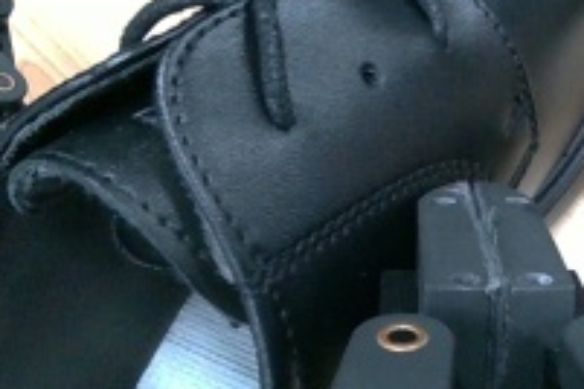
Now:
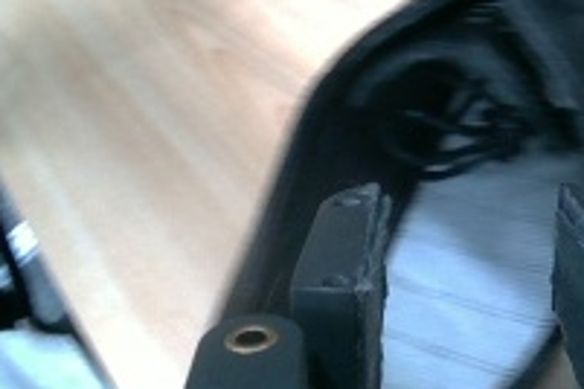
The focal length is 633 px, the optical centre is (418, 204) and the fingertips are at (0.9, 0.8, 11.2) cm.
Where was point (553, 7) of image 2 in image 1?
[236, 123]
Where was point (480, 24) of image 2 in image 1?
[153, 128]
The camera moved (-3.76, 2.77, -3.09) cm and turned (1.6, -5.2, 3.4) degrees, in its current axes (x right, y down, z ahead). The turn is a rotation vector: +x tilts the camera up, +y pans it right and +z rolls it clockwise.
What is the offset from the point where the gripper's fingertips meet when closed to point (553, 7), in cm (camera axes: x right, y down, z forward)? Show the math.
In image 1: (236, 123)
Lens distortion: small
Corrected for the turn = (236, 123) rotated by (-1.6, 5.2, -3.4) degrees = (293, 151)
Disparity in x = 293 - 553 = -260 px
Pixels from centre = 293 - 418 = -125 px
Depth = (focal length * move right - pixels from centre * move ahead) / disparity = (633 * (-3.76) - (-125) * (-3.09)) / (-260) = (-2380.08 - 386.25) / (-260) = -2766.33 / (-260) = 10.6 cm
Right of the camera = (x - centre x) * depth / focal length = (553 - 418) * 10.6 / 633 = 2.3 cm
Down from the camera = (y - centre y) * depth / focal length = (7 - 204) * 10.6 / 633 = -3.3 cm
Offset = (right, down, depth) - fingertips = (2.3, -3.3, 10.6) - (0.9, 0.8, 11.2) = (1.4, -4.1, -0.6) cm
Would closing now pinch that exact spot? no
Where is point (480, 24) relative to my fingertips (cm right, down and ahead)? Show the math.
In image 1: (153, 128)
Lens distortion: small
Corrected for the turn = (153, 128) rotated by (-1.6, 5.2, -3.4) degrees = (215, 162)
Disparity in x = 215 - 480 = -265 px
Pixels from centre = 215 - 418 = -203 px
Depth = (focal length * move right - pixels from centre * move ahead) / disparity = (633 * (-3.76) - (-203) * (-3.09)) / (-265) = (-2380.08 - 627.27) / (-265) = -3007.35 / (-265) = 11.3 cm
Right of the camera = (x - centre x) * depth / focal length = (480 - 418) * 11.3 / 633 = 1.1 cm
Down from the camera = (y - centre y) * depth / focal length = (24 - 204) * 11.3 / 633 = -3.2 cm
Offset = (right, down, depth) - fingertips = (1.1, -3.2, 11.3) - (0.9, 0.8, 11.2) = (0.2, -4.0, 0.1) cm
Would closing now pinch that exact spot? no
